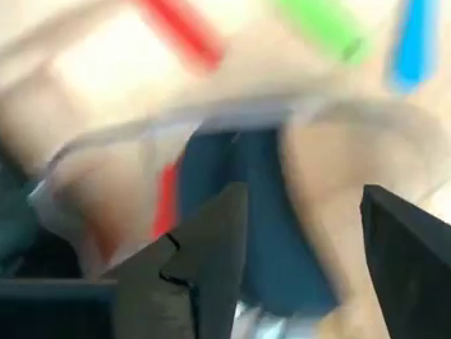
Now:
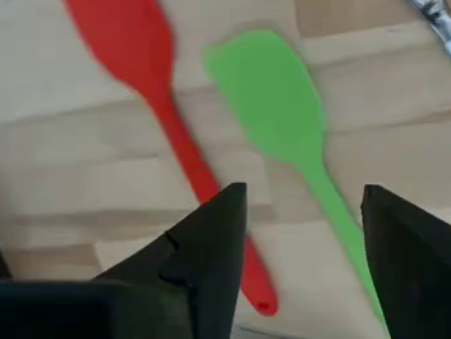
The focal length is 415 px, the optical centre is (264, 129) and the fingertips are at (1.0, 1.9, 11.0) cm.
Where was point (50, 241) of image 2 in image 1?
[14, 75]
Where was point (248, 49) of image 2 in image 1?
out of view
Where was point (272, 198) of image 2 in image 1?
out of view
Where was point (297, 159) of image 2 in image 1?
out of view
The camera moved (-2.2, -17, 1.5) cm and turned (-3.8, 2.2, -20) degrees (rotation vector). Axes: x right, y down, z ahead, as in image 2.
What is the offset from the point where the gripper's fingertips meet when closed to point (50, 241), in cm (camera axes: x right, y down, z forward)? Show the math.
In image 1: (14, 75)
Lens distortion: small
Without the rotation = (14, 75) rotated by (3.8, -2.2, 20) degrees = (27, -43)
Shift in y = -43 - 241 = -284 px
Pixels from centre = -43 - 129 = -172 px
Depth = (focal length * move down - pixels from centre * move ahead) / shift = (415 * (-17) - (-172) * 1.5) / (-284) = (-7055 - (-258)) / (-284) = -6797 / (-284) = 23.9 cm
Right of the camera = (x - centre x) * depth / focal length = (50 - 264) * 23.9 / 415 = -12.3 cm
Down from the camera = (y - centre y) * depth / focal length = (241 - 129) * 23.9 / 415 = 6.5 cm
From the fingertips = (right, down, depth) - fingertips = (-12.3, 6.5, 23.9) - (1.0, 1.9, 11.0) = (-13.3, 4.6, 12.9) cm
Would the fingertips close on that exact spot? no
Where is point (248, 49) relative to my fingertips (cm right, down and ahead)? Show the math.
In image 1: out of view, so can't triangulate
Estimated depth: about 18.4 cm
Right of the camera = (x - centre x) * depth / focal length = (248 - 264) * 18.4 / 415 = -0.7 cm
Down from the camera = (y - centre y) * depth / focal length = (49 - 129) * 18.4 / 415 = -3.5 cm
From the fingertips = (right, down, depth) - fingertips = (-0.7, -3.5, 18.4) - (1.0, 1.9, 11.0) = (-1.7, -5.4, 7.4) cm
Would the fingertips close on that exact spot? no
